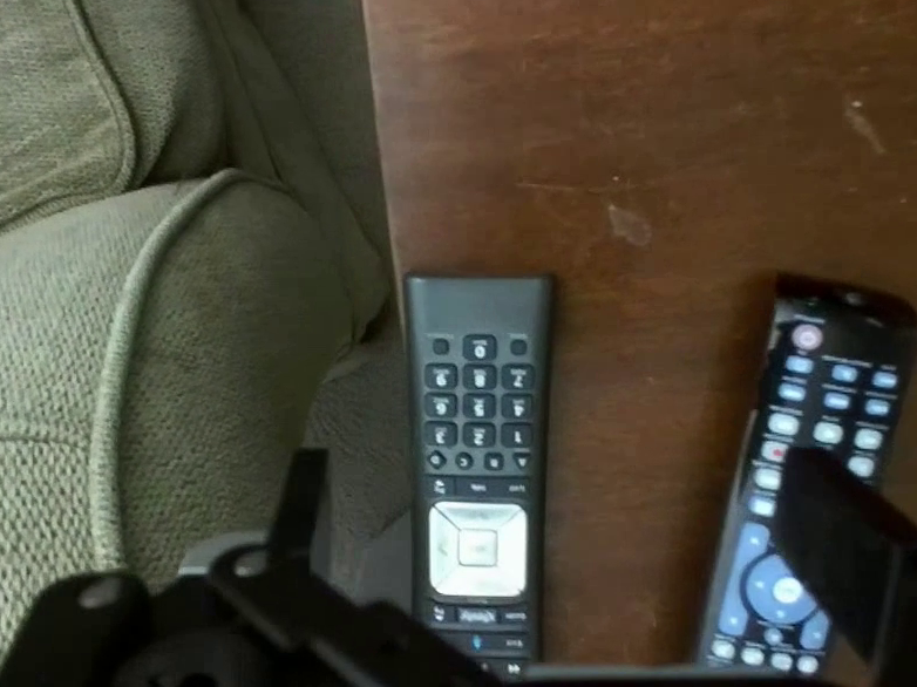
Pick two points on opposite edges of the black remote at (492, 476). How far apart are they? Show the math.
Real size ≈ 4.4 cm
Endpoints: (416, 476), (543, 477)
Apparent size = √((543 − 416)² + (477 − 476)²) = 127 px
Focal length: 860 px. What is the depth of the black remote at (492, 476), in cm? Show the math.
Depth = focal length × real size ÷ apparent size = 860 × 4.4 ÷ 127 = 29.8 cm
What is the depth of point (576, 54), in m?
0.293
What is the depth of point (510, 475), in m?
0.293
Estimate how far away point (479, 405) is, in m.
0.290
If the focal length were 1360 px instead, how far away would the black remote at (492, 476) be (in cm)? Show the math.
Depth = focal length × real size ÷ apparent size = 1360 × 4.4 ÷ 127 = 47.1 cm
